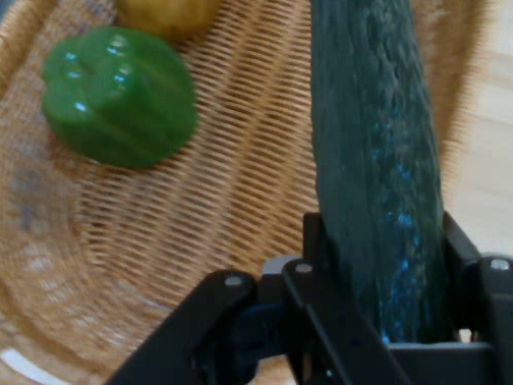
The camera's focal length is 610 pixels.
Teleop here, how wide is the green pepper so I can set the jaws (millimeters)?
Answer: 85
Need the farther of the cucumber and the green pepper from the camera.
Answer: green pepper
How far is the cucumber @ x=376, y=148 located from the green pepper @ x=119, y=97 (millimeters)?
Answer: 196
